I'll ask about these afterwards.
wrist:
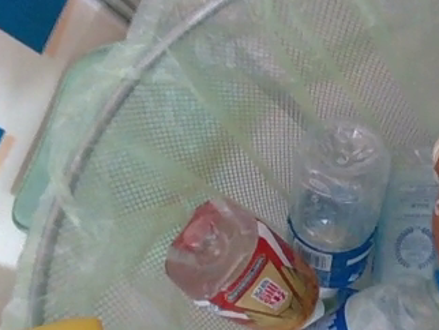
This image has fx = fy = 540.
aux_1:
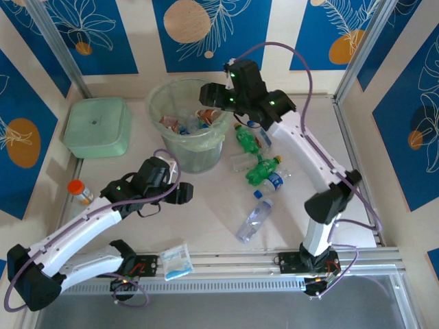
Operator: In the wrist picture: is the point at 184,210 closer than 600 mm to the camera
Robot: yes
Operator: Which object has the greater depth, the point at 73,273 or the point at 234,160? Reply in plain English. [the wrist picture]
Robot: The point at 234,160, it's more distant.
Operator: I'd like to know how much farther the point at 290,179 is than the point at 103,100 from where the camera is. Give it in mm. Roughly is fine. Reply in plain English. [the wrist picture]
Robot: I'd say 86 mm.
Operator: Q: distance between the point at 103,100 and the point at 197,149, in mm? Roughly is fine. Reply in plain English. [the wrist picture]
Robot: That's roughly 67 mm.
